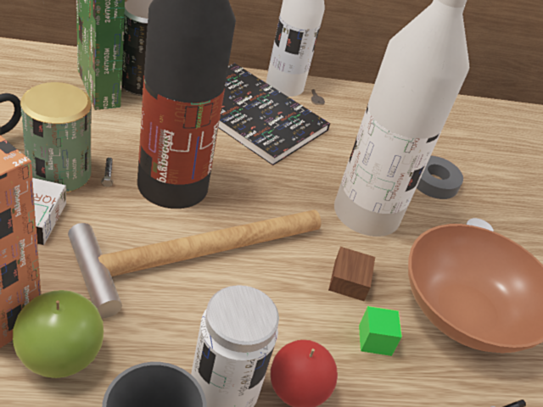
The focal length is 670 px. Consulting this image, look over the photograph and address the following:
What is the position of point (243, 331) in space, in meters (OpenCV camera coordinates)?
(-0.023, 0.103, 0.542)

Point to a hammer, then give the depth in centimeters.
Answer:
[170,252], 72.2 centimeters

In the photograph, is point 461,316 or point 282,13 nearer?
point 461,316

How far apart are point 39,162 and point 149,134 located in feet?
0.423

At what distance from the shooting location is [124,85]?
3.108 feet

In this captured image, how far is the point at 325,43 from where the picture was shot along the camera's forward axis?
1.198 metres

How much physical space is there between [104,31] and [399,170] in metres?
0.401

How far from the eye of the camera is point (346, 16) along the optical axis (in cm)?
116.4

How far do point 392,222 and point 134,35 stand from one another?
416 mm

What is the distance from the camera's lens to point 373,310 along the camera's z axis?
700mm

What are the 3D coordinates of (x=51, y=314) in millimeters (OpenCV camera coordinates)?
(-190, 96, 579)

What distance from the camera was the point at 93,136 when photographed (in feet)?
2.861

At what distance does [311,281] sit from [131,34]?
1.342ft

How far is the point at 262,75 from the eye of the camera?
1.054 metres

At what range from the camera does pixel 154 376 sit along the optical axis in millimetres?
541

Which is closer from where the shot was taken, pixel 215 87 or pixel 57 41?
pixel 215 87

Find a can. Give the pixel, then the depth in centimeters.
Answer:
(58, 133), 72.2 centimeters

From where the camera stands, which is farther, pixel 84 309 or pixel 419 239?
pixel 419 239

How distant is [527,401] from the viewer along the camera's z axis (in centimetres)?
69.4
